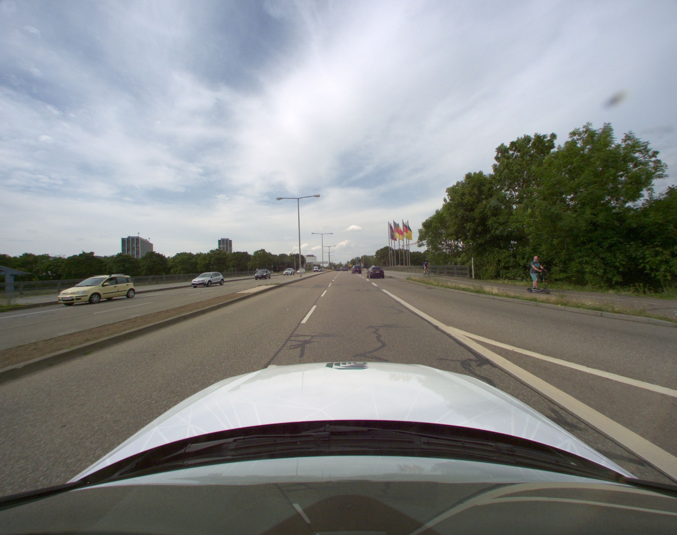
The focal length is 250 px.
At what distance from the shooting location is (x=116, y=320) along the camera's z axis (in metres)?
7.98

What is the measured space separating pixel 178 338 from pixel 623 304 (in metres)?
13.4

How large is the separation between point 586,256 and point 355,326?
45.0 feet

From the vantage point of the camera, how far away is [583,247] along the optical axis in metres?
13.0

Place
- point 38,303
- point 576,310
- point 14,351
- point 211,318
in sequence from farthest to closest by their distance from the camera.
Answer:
1. point 38,303
2. point 576,310
3. point 211,318
4. point 14,351

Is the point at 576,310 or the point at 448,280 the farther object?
the point at 448,280

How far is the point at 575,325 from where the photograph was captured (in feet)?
21.2

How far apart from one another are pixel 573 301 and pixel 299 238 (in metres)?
27.5

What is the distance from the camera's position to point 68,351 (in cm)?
435

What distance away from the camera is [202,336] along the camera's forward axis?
579cm

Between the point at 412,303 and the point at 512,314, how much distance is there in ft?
11.0

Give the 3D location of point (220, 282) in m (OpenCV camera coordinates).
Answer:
(-13.28, 1.75, 27.30)

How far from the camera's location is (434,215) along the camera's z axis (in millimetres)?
26407

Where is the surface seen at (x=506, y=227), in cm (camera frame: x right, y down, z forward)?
(1021, -237, 1586)

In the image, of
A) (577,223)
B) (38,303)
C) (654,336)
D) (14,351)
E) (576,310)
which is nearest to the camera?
(14,351)

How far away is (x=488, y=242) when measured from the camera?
18399 mm

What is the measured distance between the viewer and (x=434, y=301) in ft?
34.9

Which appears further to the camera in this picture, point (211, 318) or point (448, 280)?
point (448, 280)

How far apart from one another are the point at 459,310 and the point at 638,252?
10.0 meters

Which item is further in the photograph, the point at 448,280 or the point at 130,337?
the point at 448,280

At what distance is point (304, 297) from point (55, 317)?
361 inches

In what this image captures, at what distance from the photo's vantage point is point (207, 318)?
7.64 metres

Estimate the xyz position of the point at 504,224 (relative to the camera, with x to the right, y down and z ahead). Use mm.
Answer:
(10014, -2584, 15770)
